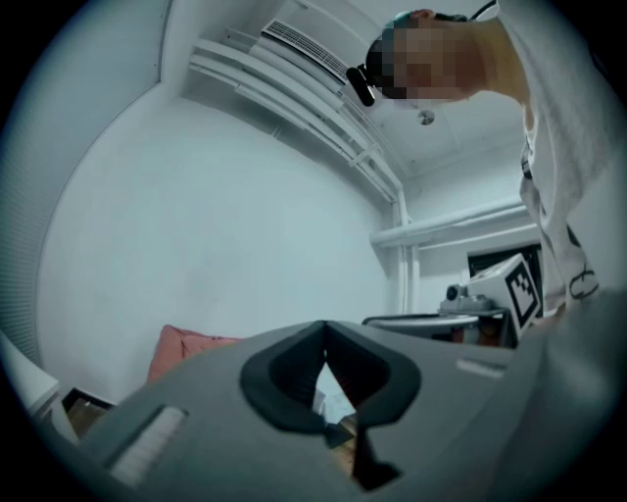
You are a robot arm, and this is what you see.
Query: How far is the spot at (243, 222) from where the picture was taken?
A) 0.500 m
B) 0.721 m
C) 1.037 m
D) 0.348 m
Result: C) 1.037 m
Query: Tell me how far into the scene the spot at (232, 177) sits, measured from the camera.
A) 1.020 m
B) 3.655 m
C) 1.930 m
Result: A) 1.020 m
Query: Next: the spot at (432, 229) or the spot at (261, 316), which is closer to the camera?
A) the spot at (432, 229)
B) the spot at (261, 316)
Result: B) the spot at (261, 316)
Query: Next, the distance between the spot at (261, 316) and the spot at (432, 229).
A) 1.894 m
B) 3.659 m
Result: A) 1.894 m
